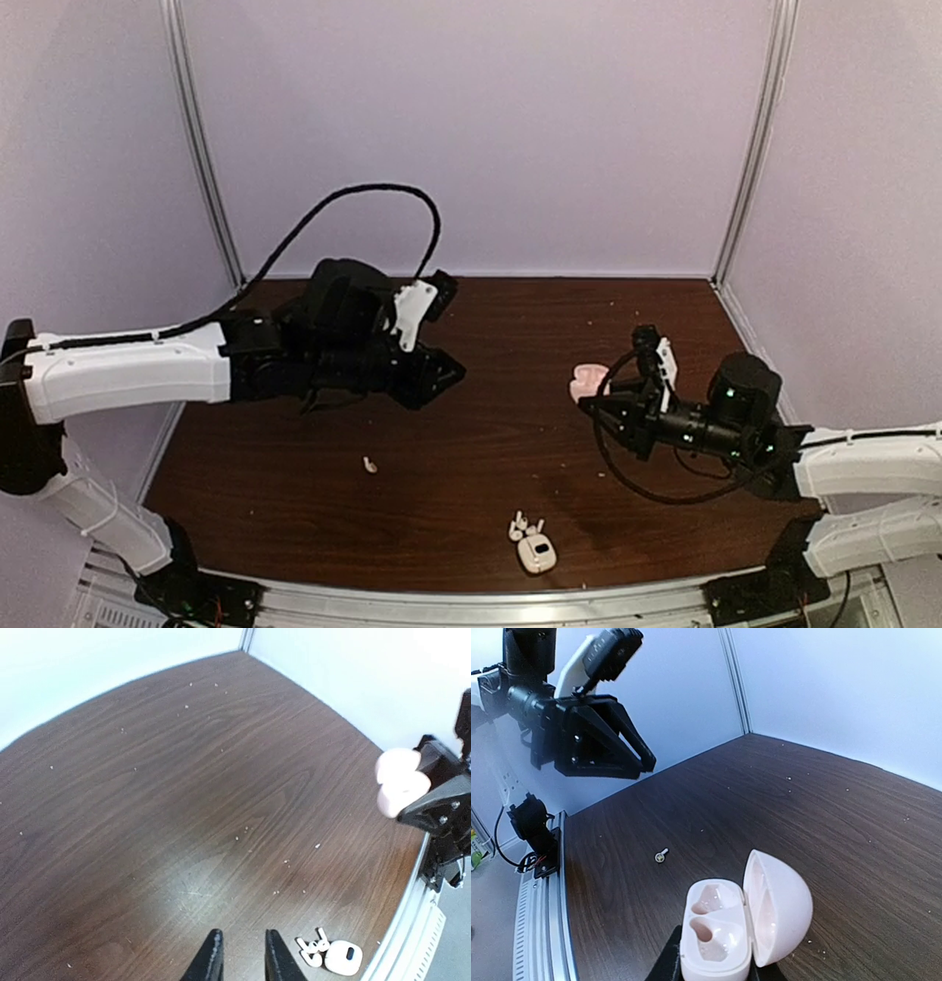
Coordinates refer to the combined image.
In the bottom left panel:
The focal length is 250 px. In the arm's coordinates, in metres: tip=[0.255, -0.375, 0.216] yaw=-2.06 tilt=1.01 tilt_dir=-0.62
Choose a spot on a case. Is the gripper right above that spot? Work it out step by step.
Case: pixel (343, 956)
Where the gripper would land: (208, 947)
Offset right in the picture: about 0.170 m
Offset up in the picture: about -0.019 m
Picture right, in the arm's axes = (cos(yaw), sin(yaw)) = (cos(-2.06), sin(-2.06)) = (-0.470, -0.883)
Picture up, in the arm's axes = (-sin(yaw), cos(yaw)) = (0.883, -0.470)
Move = offset right * picture right + offset up * picture up = 0.170 * (-0.470, -0.883) + (-0.019) * (0.883, -0.470) = (-0.097, -0.141) m
Goal = tip + move = (0.255, -0.375) + (-0.097, -0.141) = (0.158, -0.516) m
Distance to move = sqrt((-0.097)^2 + (-0.141)^2) = 0.171 m
Lined up (within 0.02 m)? 0.171 >= 0.02, so no
